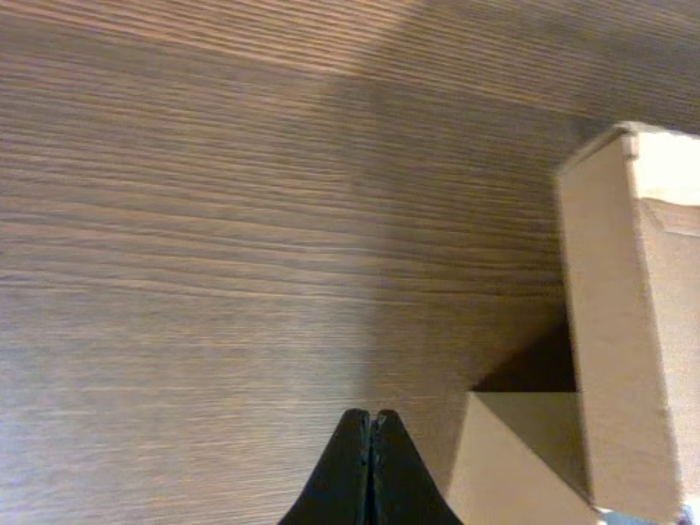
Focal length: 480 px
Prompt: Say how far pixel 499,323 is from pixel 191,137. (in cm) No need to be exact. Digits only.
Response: 18

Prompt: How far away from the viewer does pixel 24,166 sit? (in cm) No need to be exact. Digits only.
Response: 20

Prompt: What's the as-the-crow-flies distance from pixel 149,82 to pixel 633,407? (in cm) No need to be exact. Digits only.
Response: 22

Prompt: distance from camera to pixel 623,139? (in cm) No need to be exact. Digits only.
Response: 15

